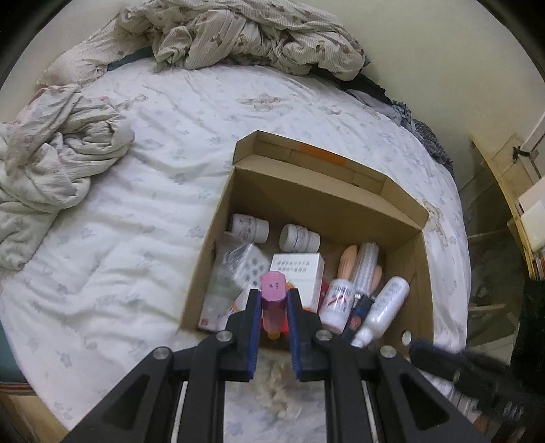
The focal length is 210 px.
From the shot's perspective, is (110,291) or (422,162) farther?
(422,162)

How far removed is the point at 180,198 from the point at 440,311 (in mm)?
525

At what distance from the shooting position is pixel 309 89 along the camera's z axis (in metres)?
0.64

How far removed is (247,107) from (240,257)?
0.45 meters

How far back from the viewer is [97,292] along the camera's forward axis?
203 mm

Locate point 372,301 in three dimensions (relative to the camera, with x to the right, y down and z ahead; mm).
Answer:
(122, 76, 233)

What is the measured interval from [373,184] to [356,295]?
0.27 meters

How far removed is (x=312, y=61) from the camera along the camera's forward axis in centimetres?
56.7

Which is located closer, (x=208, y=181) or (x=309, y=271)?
(x=309, y=271)

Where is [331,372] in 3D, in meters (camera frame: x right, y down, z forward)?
(0.019, 0.044, 0.058)

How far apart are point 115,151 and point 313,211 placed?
37.2 cm

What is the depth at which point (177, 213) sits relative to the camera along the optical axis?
292 millimetres

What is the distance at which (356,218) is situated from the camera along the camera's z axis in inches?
10.56

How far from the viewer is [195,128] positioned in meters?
0.39

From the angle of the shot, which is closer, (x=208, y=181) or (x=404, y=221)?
(x=404, y=221)

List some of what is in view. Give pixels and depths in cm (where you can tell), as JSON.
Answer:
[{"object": "white carton", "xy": [297, 269], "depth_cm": 22.6}, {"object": "open cardboard box", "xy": [307, 191], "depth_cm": 24.4}, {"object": "white floral sheet", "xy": [119, 239], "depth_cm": 25.0}, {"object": "crumpled blanket", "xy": [51, 160]}, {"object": "pink bottle", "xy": [273, 300], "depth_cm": 11.3}, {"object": "wooden shelf", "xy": [511, 191]}]

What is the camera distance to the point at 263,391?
0.665ft

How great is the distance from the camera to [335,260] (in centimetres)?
31.5
